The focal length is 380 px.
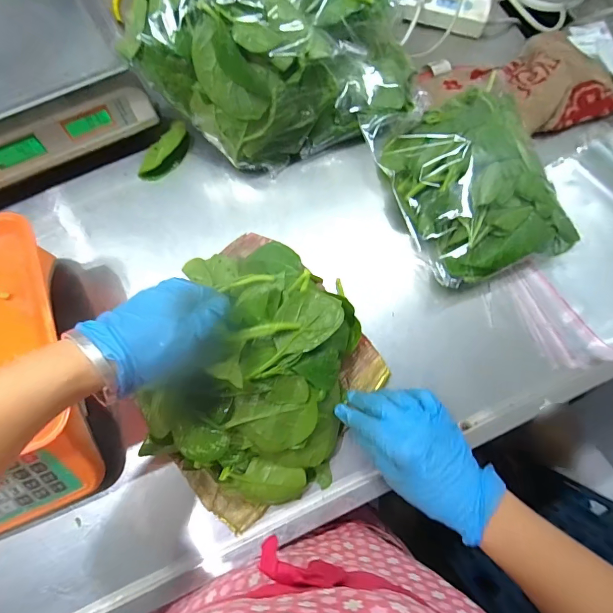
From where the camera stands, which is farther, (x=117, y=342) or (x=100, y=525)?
(x=100, y=525)

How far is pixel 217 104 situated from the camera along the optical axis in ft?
1.491

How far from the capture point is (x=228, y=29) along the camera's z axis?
411 millimetres

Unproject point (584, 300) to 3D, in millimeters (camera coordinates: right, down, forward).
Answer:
(370, -8, 506)

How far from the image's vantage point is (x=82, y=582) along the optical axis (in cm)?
39.7

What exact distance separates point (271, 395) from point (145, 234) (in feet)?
0.984

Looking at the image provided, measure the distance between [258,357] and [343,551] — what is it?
19.6 centimetres

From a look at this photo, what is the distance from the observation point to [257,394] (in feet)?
1.215

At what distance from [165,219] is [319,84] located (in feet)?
0.885

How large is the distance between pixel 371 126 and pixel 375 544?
19.96 inches

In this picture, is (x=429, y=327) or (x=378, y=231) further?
(x=378, y=231)

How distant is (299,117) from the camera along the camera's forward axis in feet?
1.603

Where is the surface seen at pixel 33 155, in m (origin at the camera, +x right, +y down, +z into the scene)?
(-0.347, -0.192, 0.481)

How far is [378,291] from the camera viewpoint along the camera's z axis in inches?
19.62

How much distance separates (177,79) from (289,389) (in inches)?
14.87

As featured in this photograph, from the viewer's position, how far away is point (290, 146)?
20.65 inches

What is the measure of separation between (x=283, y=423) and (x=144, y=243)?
1.034 feet

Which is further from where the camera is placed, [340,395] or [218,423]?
[340,395]

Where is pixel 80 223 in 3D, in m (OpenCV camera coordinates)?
(-0.307, -0.113, 0.516)

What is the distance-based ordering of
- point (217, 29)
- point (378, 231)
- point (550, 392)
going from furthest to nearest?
point (378, 231) → point (550, 392) → point (217, 29)

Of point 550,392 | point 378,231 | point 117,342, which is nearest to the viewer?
point 117,342

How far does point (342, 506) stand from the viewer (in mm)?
406

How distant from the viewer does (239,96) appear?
1.476 ft
